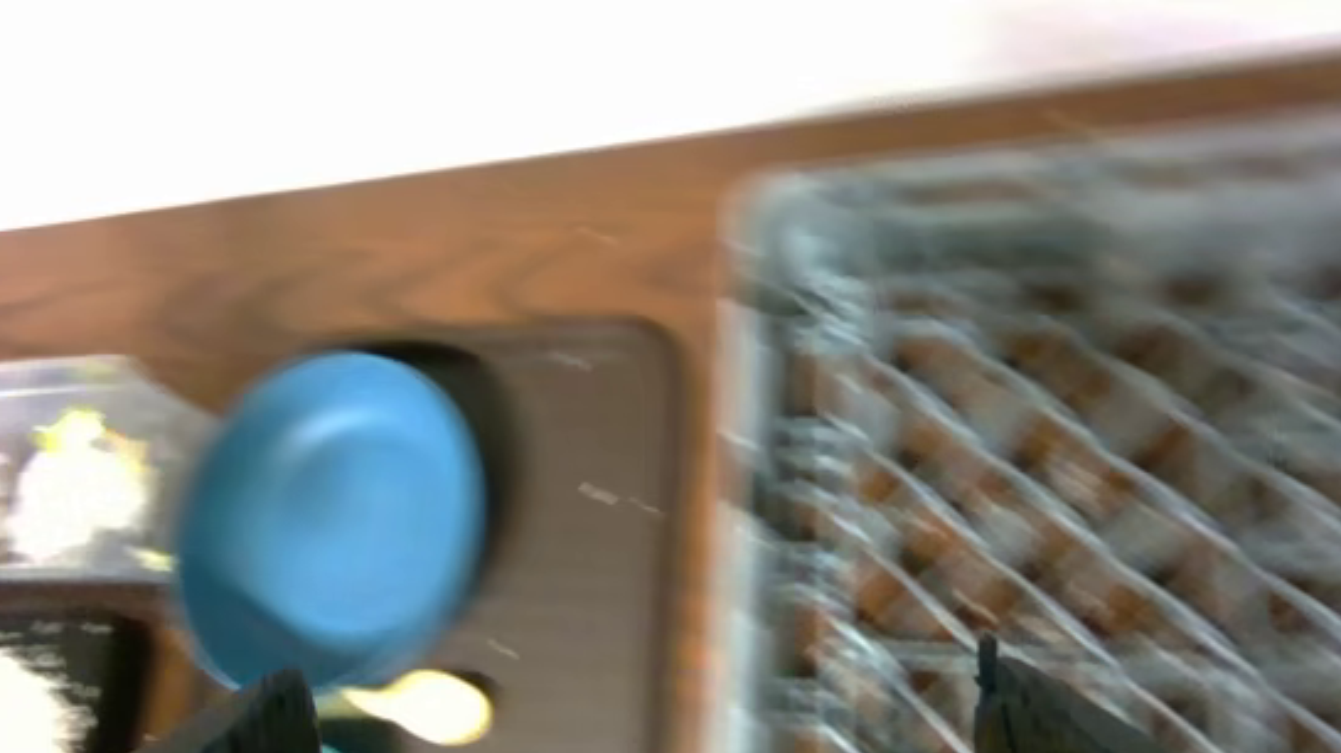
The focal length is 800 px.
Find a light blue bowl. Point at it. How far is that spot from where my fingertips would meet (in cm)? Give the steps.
Where the fingertips would meet: pixel (628, 732), depth ≈ 9.5 cm
Light blue bowl: pixel (333, 505), depth ≈ 50.6 cm
Forward = object depth - fingertip depth = 50.6 - 9.5 = 41.1 cm
Right of the fingertips ≈ -18.8 cm
Down from the fingertips ≈ 0.8 cm
Distance = √(forward² + right² + down²) = √(41.1² + (-18.8)² + 0.8²) = 45.2 cm
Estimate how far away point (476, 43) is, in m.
0.458
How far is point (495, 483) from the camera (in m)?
0.482
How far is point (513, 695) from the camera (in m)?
0.438
